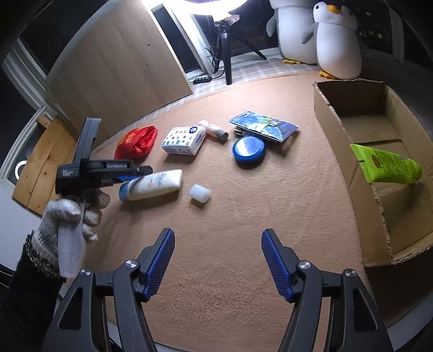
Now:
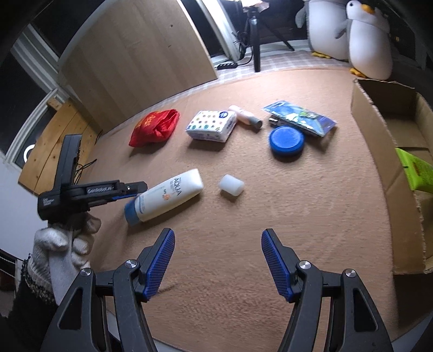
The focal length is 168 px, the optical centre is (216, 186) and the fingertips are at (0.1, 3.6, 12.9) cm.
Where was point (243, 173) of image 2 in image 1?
[210, 182]
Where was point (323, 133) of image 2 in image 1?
[282, 139]
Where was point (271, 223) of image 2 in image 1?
[235, 225]
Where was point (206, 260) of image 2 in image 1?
[180, 260]
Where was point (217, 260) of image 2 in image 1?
[190, 259]
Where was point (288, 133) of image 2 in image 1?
[250, 142]
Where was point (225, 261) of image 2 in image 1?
[196, 260]
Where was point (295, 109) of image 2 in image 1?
[259, 118]
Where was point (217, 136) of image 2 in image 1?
[187, 150]
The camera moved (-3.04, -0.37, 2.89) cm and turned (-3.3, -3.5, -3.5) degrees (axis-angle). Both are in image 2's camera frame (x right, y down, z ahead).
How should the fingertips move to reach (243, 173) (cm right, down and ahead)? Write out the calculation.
Match in image 1: (210, 182)
Lens distortion: small
Corrected for the turn = (210, 182) rotated by (3.3, 3.5, 3.5) degrees = (221, 172)
Shift in x = 221 − 243 = -22 px
Pixels from centre = 221 − 216 = 5 px
Depth = (focal length × move right − pixels from centre × move ahead) / shift = (168 × (-3.04) − 5 × 2.89) / (-22) = (-510.72 − 14.45) / (-22) = -525.17 / (-22) = 23.9 cm
Right of the camera = (x − centre x) × depth / focal length = (243 − 216) × 23.9 / 168 = 3.8 cm
Down from the camera = (y − centre y) × depth / focal length = (173 − 186) × 23.9 / 168 = -1.8 cm
From the fingertips = (right, down, depth) − fingertips = (3.8, -1.8, 23.9) − (0.1, 3.6, 12.9) = (3.7, -5.4, 11.0) cm
If I closed now, would that point be between the fingertips? no
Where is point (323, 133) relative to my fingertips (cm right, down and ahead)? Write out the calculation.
Match in image 1: (282, 139)
Lens distortion: too large to triangulate
Depth by eye ≈ 18.5 cm
Right of the camera ≈ 14.5 cm
Down from the camera ≈ -7.1 cm
From the fingertips = (right, down, depth) − fingertips = (14.5, -7.1, 18.5) − (0.1, 3.6, 12.9) = (14.4, -10.7, 5.6) cm
If I closed now, would that point be between the fingertips? no
